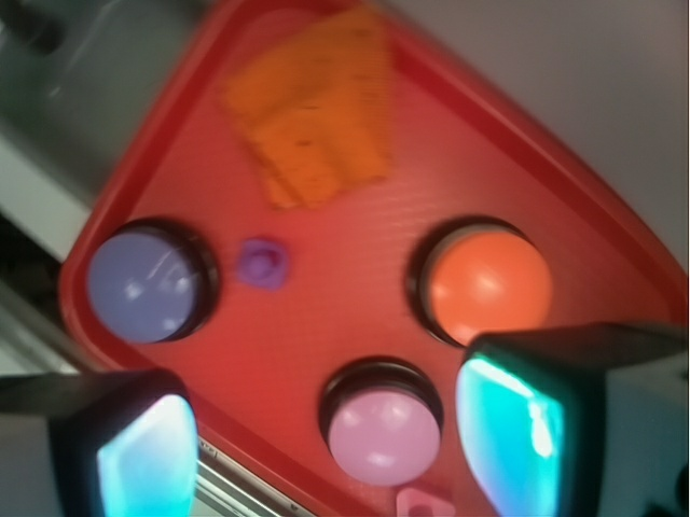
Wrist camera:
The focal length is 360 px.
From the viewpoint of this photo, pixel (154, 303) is 20.4 cm away.
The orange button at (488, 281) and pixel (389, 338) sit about 7.5 cm from each other.
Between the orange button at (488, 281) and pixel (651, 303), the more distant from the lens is pixel (651, 303).
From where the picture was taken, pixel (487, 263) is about 19.5 cm away.
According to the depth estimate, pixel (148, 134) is 20.8 cm from the camera.
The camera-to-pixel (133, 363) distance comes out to 23.7 cm.
